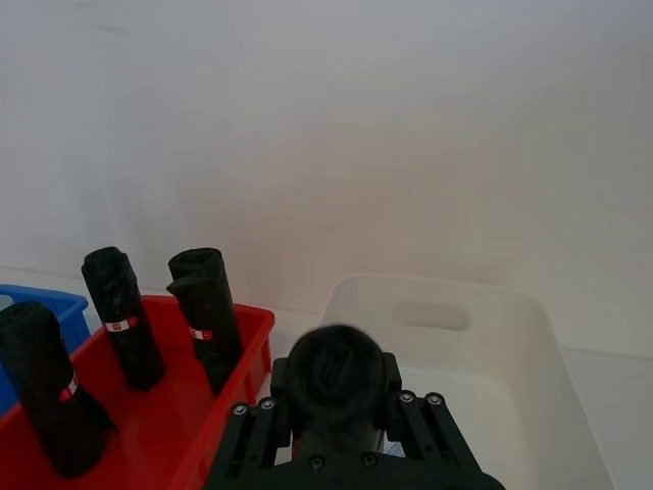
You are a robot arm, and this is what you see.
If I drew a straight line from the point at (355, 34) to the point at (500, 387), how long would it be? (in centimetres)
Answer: Approx. 37.2 cm
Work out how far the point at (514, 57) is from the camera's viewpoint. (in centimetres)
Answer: Approx. 35.1 cm
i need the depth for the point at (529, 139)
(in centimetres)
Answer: Approx. 37.8 cm
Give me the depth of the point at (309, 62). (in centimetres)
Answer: Approx. 39.8 cm
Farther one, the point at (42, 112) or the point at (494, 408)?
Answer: The point at (42, 112)
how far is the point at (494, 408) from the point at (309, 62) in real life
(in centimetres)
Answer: Approx. 38.5 cm
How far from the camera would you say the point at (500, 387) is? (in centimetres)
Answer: Approx. 40.0 cm
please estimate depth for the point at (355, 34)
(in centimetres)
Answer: Approx. 37.6 cm
